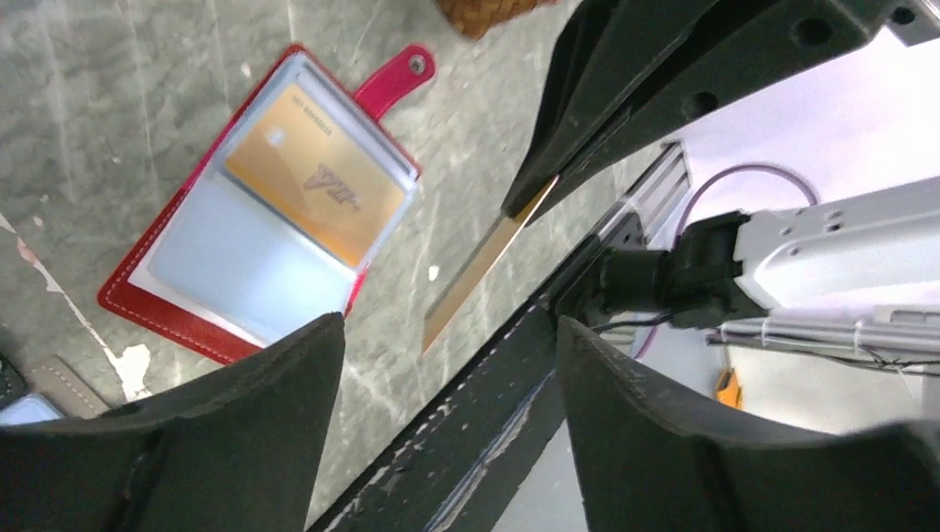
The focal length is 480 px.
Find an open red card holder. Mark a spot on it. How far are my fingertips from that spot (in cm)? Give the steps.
Where the fingertips would meet: at (449, 325), depth: about 14.9 cm
Open red card holder: at (142, 315), depth: about 19.8 cm
Forward = object depth - fingertip depth = 19.8 - 14.9 = 4.9 cm
Right of the fingertips: about -13.1 cm
Down from the fingertips: about 0.2 cm
Distance = sqrt(forward^2 + right^2 + down^2) = sqrt(4.9^2 + (-13.1)^2 + 0.2^2) = 14.0 cm
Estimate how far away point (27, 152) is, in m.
0.178
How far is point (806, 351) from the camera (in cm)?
66.7
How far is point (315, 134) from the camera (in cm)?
24.2
